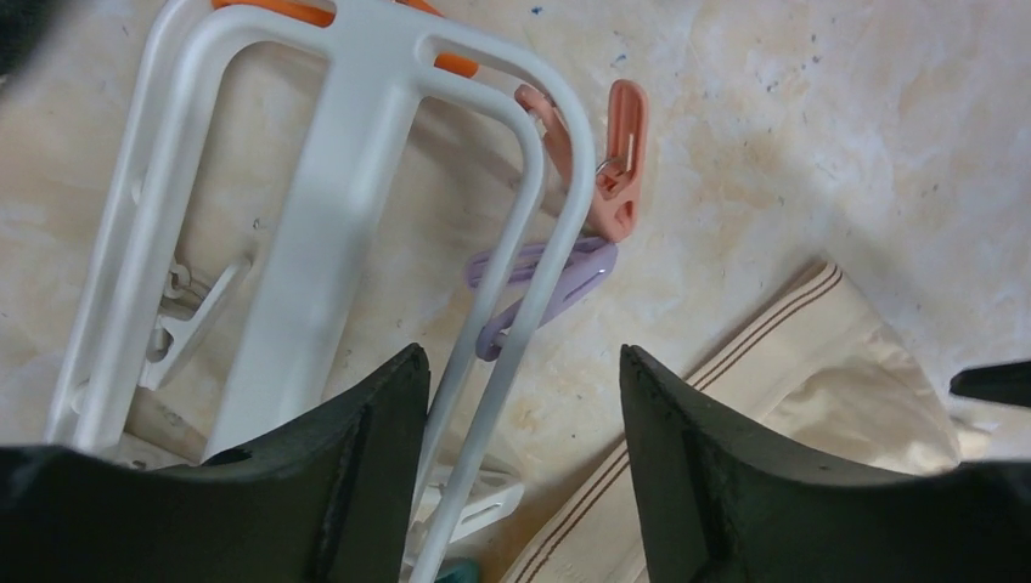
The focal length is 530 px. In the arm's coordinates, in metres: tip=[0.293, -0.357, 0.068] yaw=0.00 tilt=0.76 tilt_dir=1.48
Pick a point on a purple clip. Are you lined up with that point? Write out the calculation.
Purple clip: at (592, 258)
Going straight down, the gripper lands at: (512, 325)
Offset right in the picture: about 0.029 m
Offset up in the picture: about 0.026 m
Picture right, in the arm's axes = (cos(yaw), sin(yaw)) = (cos(0.00), sin(0.00)) = (1.000, 0.000)
Picture up, in the arm's axes = (-sin(yaw), cos(yaw)) = (0.000, 1.000)
Move = offset right * picture right + offset up * picture up = 0.029 * (1.000, 0.000) + 0.026 * (0.000, 1.000) = (0.029, 0.026) m
New position = tip + move = (0.293, -0.357) + (0.029, 0.026) = (0.322, -0.331) m
Length of the move = sqrt(0.029^2 + 0.026^2) = 0.039 m
Lined up (within 0.02 m)? 0.039 >= 0.02, so no
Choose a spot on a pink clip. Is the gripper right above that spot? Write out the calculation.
Pink clip: at (620, 169)
Going straight down, the gripper lands at: (512, 325)
Offset right in the picture: about 0.038 m
Offset up in the picture: about 0.058 m
Picture right, in the arm's axes = (cos(yaw), sin(yaw)) = (cos(0.00), sin(0.00)) = (1.000, 0.000)
Picture up, in the arm's axes = (-sin(yaw), cos(yaw)) = (0.000, 1.000)
Move = offset right * picture right + offset up * picture up = 0.038 * (1.000, 0.000) + 0.058 * (0.000, 1.000) = (0.038, 0.058) m
New position = tip + move = (0.293, -0.357) + (0.038, 0.058) = (0.331, -0.299) m
Length of the move = sqrt(0.038^2 + 0.058^2) = 0.069 m
Lined up (within 0.02 m)? 0.069 >= 0.02, so no
